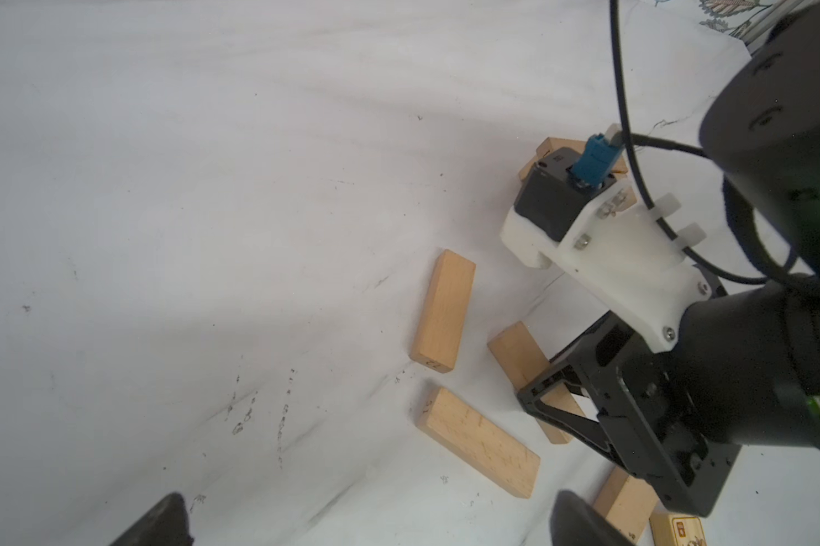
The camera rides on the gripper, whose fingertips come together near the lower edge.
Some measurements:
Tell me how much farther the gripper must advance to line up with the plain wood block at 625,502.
9.6 cm.
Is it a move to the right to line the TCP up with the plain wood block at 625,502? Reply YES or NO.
YES.
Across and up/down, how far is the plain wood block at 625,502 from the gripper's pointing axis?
Right: 16.4 cm, down: 12.5 cm.
